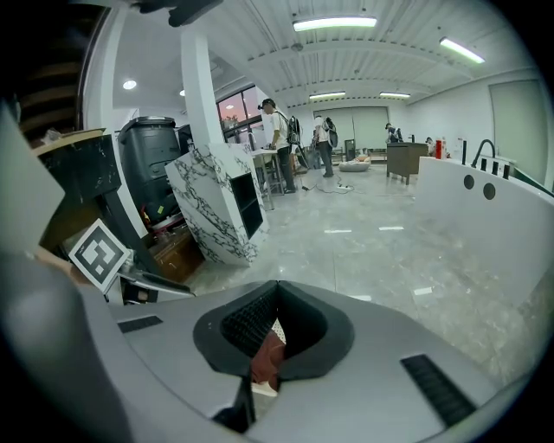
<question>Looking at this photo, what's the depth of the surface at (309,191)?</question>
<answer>231.5 centimeters</answer>
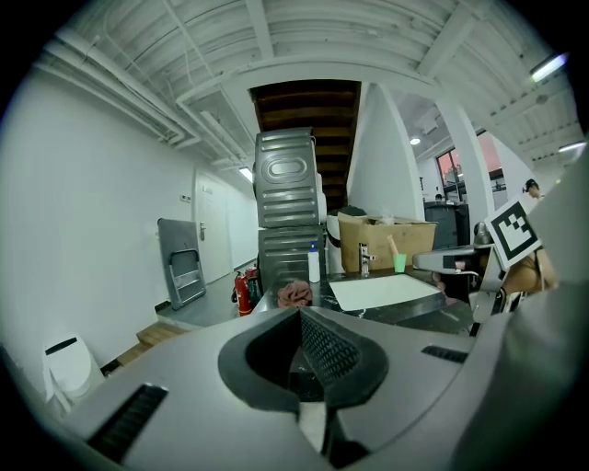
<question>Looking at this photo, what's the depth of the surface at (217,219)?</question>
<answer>267.0 centimeters</answer>
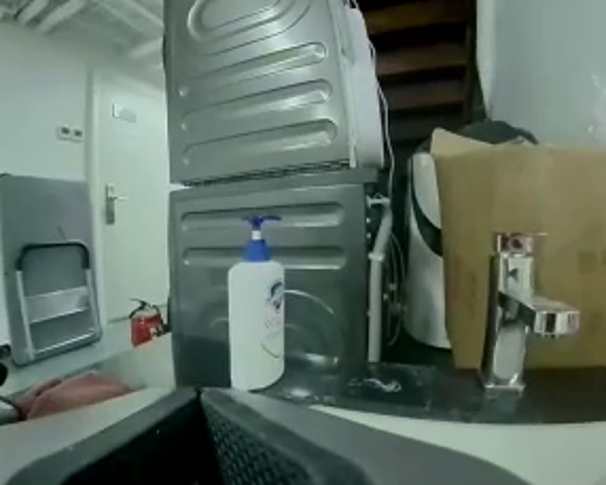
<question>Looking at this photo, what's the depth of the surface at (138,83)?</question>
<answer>249.9 centimeters</answer>
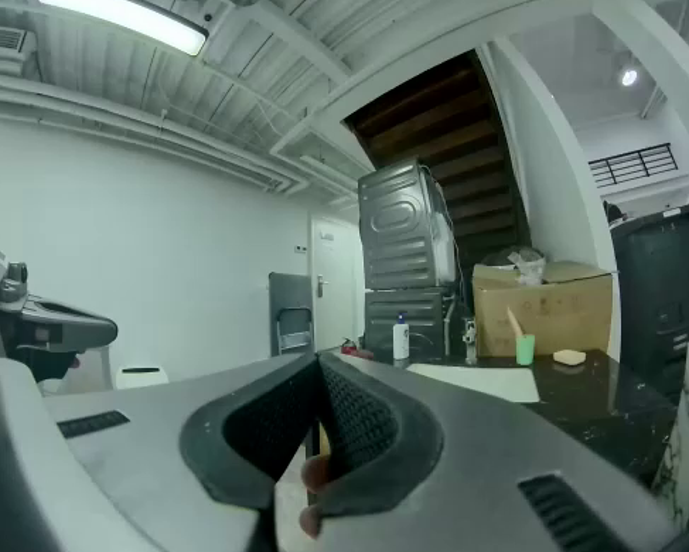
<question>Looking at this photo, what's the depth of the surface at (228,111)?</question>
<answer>153.5 centimeters</answer>
